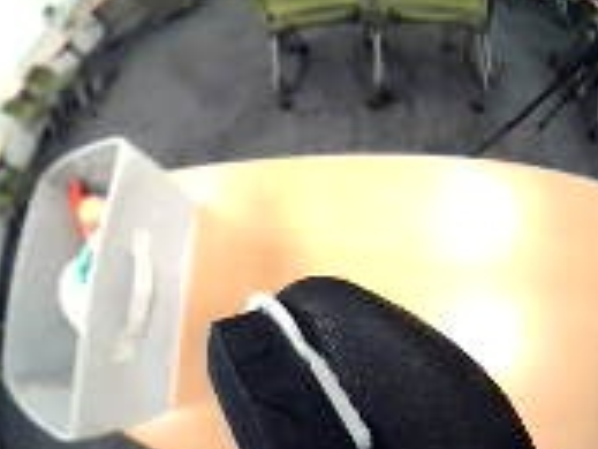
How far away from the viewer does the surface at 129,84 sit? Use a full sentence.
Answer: Relative to the camera, the surface at 129,84 sits at a depth of 187.8 centimeters.
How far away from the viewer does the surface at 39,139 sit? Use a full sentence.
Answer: Relative to the camera, the surface at 39,139 sits at a depth of 190.6 centimeters.
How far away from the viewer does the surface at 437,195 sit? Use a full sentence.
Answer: Relative to the camera, the surface at 437,195 sits at a depth of 33.4 centimeters.
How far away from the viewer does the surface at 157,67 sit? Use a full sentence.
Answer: Relative to the camera, the surface at 157,67 sits at a depth of 186.8 centimeters.
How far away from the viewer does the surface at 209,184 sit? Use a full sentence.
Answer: Relative to the camera, the surface at 209,184 sits at a depth of 41.5 centimeters.
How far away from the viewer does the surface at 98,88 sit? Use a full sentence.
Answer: Relative to the camera, the surface at 98,88 sits at a depth of 193.7 centimeters.
